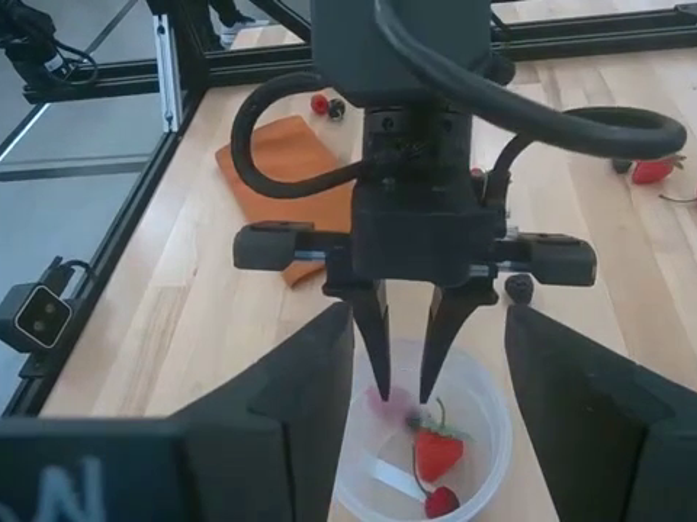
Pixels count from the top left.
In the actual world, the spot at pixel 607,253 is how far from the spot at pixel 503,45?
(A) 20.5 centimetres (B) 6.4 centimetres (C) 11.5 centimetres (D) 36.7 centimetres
(D) 36.7 centimetres
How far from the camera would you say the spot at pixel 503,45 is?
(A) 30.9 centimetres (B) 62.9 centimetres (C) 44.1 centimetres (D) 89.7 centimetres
(B) 62.9 centimetres
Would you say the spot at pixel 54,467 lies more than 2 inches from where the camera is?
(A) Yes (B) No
(B) No
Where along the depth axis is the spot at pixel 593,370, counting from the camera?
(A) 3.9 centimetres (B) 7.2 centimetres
(B) 7.2 centimetres
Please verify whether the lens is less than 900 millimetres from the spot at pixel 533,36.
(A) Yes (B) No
(A) Yes
